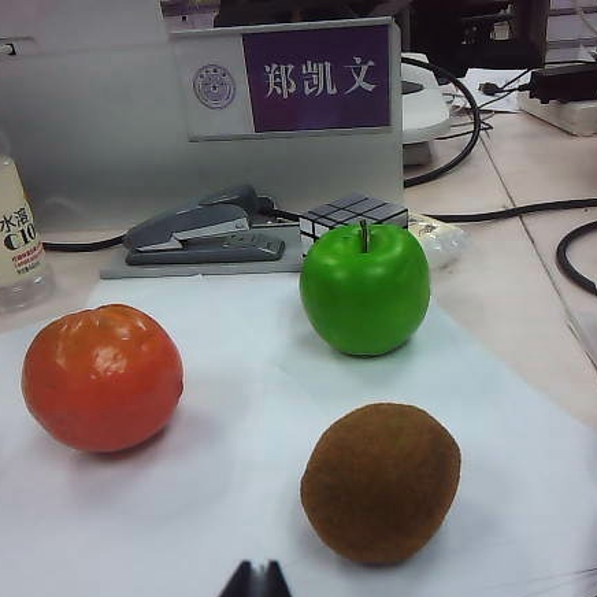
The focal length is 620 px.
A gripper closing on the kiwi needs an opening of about 5.7 cm.
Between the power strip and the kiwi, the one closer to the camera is the kiwi.
